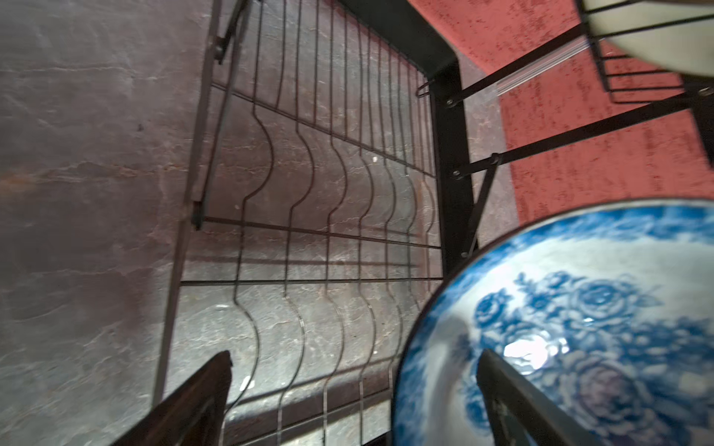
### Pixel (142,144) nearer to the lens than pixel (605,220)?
nope

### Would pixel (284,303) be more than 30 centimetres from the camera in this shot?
nope

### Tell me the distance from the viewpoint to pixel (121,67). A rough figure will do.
16 centimetres

